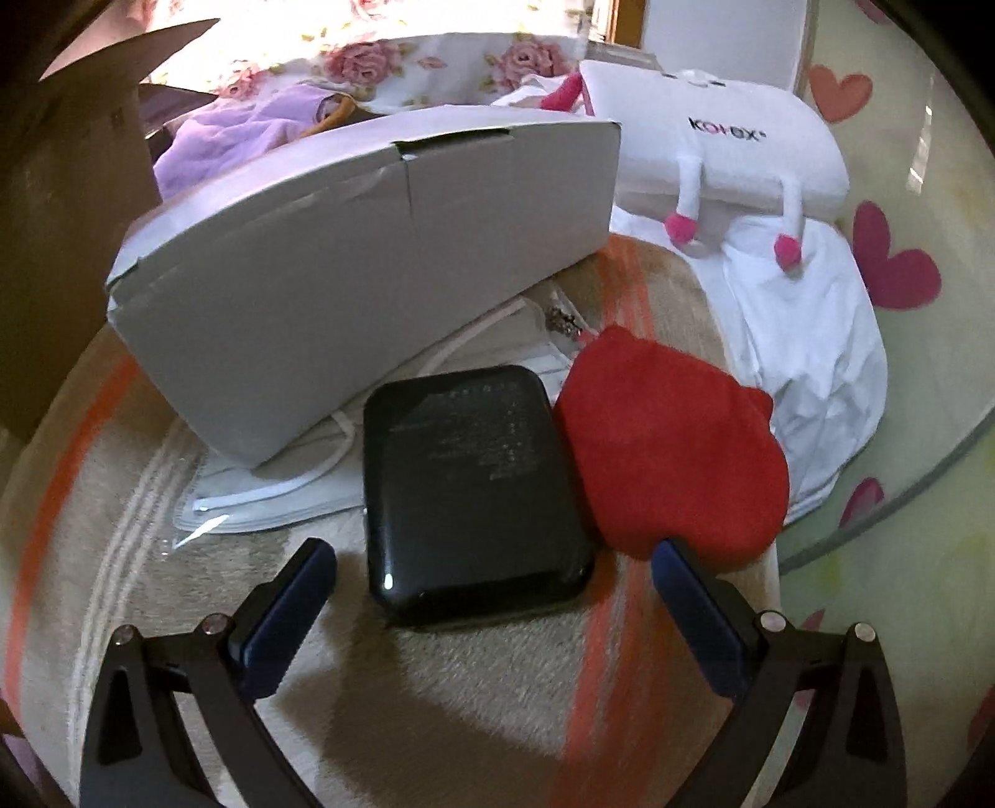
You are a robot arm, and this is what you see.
Quick one: the black power bank located at column 474, row 523 narrower than 1.9 inches? Answer yes or no.
Answer: no
Does the white box located at column 274, row 290 have to move left or right to be centred horizontally in the picture?
Answer: right
The white box located at column 274, row 290 stays put; if you carried the black power bank located at column 474, row 523 there, would you move it right or left across the image?
Answer: left
